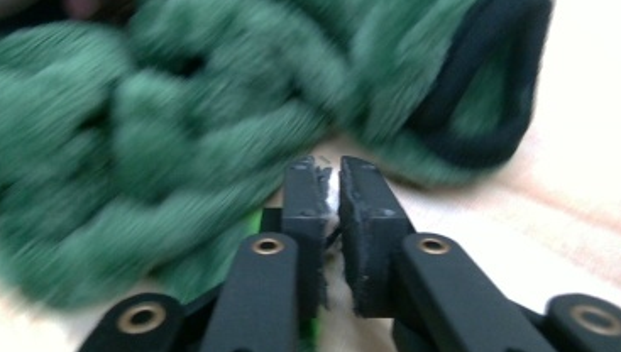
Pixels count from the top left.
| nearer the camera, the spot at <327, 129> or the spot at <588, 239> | the spot at <588, 239> |
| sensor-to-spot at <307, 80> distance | 0.128 meters |
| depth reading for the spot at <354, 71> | 0.122 meters |
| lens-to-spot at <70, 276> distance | 0.113 meters |
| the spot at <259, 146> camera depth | 0.115 meters |
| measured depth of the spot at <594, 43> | 0.131 meters |
